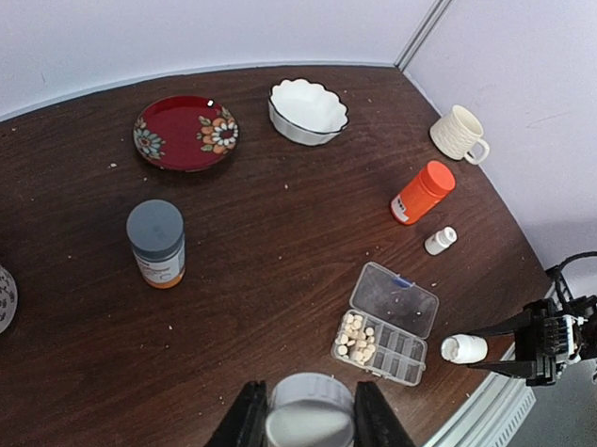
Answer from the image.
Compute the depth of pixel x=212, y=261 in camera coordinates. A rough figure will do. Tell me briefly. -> I'd estimate 37 cm.
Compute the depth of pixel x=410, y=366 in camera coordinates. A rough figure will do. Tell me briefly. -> I'd estimate 36 cm.
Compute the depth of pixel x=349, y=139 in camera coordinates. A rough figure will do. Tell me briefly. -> I'd estimate 56 cm.
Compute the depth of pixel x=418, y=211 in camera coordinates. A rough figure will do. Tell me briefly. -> I'd estimate 46 cm.
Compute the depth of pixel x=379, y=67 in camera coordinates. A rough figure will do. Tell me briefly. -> I'd estimate 76 cm.
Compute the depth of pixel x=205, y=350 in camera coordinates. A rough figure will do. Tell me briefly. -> I'd estimate 32 cm.
